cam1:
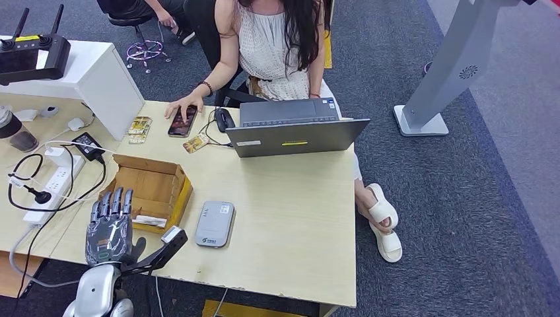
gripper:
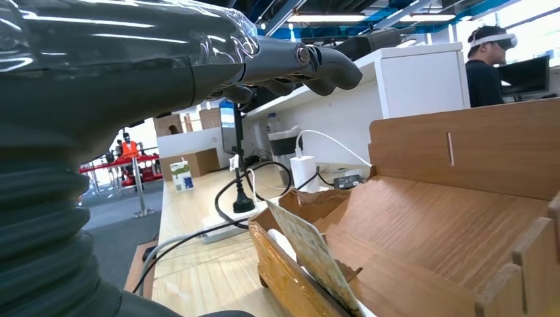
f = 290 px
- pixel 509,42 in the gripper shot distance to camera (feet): 5
